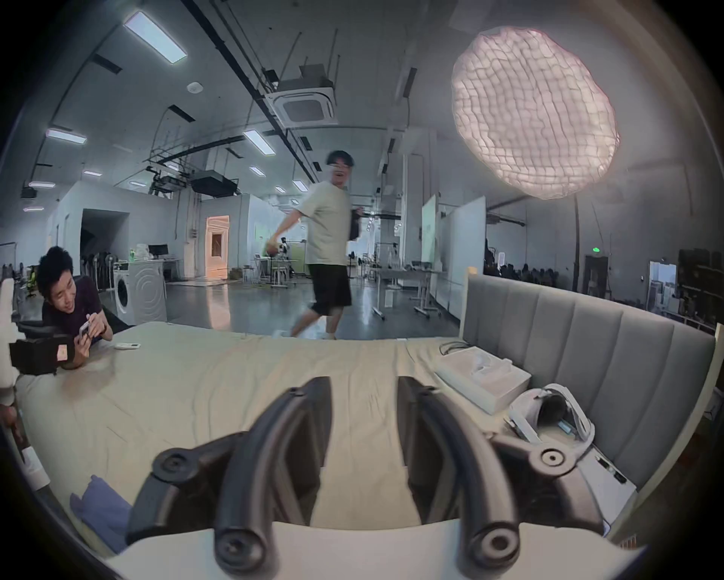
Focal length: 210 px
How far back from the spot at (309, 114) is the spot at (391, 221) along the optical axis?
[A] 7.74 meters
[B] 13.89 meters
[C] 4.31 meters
[C]

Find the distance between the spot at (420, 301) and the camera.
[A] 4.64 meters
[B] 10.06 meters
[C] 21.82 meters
[A]

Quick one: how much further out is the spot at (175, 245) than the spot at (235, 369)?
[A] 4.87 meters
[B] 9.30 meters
[A]

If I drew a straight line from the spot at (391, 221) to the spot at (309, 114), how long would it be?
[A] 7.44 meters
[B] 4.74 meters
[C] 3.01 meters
[B]

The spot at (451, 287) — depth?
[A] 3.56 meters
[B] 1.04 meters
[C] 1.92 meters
[A]

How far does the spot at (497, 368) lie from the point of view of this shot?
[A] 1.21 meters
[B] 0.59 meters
[B]

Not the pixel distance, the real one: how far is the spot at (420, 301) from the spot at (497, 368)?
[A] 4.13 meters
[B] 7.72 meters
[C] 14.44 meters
[A]

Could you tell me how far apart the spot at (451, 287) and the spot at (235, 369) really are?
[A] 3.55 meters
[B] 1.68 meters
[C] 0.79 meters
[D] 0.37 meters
[A]

